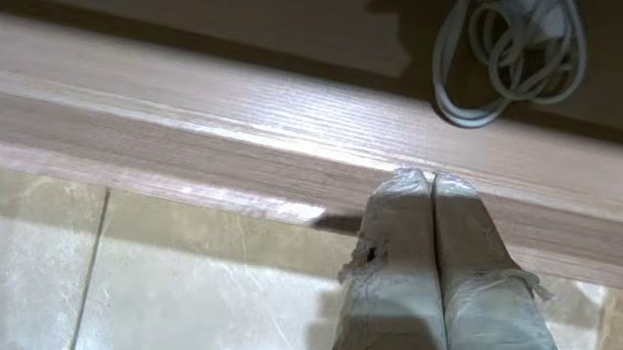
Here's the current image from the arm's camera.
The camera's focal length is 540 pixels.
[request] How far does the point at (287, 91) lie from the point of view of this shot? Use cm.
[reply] 33.9 cm
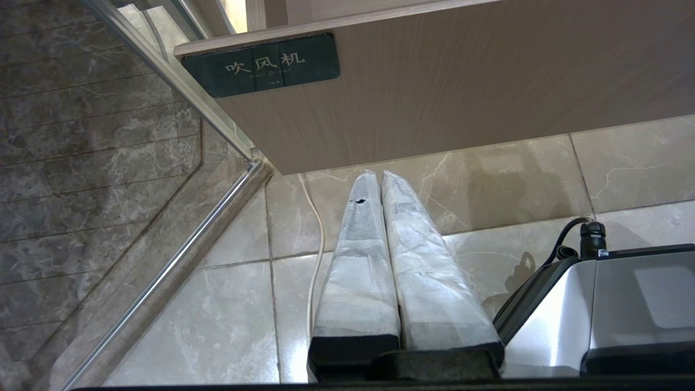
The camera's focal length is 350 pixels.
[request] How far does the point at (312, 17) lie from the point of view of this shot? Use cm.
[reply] 44.1 cm
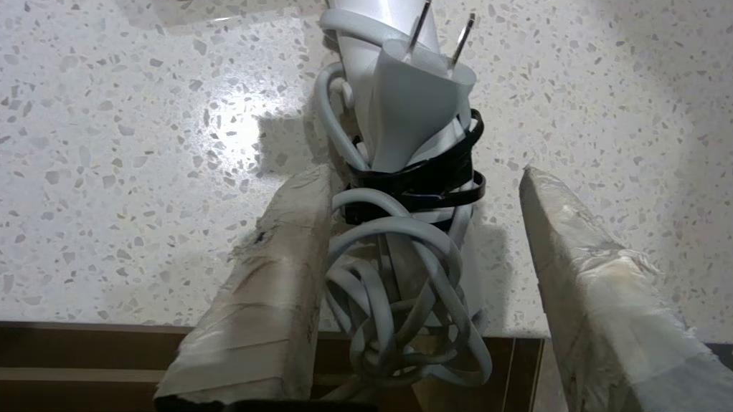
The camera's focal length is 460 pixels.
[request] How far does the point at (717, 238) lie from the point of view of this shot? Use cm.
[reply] 23.2 cm
